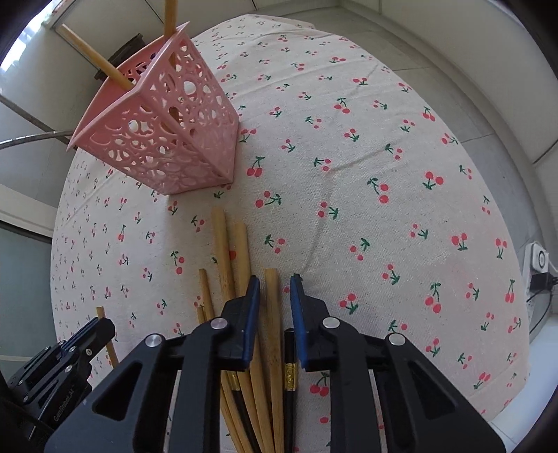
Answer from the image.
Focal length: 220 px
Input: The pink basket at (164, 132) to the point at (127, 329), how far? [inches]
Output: Estimated: 6.9 inches.
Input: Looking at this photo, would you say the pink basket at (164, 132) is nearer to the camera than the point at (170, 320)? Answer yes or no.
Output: Yes
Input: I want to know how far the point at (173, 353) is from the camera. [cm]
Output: It's 6.4 centimeters away.
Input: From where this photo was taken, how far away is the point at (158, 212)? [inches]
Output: The point at (158, 212) sits about 6.6 inches away.
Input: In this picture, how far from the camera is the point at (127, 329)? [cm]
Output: I'd estimate 15.1 centimeters.
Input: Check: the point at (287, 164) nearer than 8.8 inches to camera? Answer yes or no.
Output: Yes
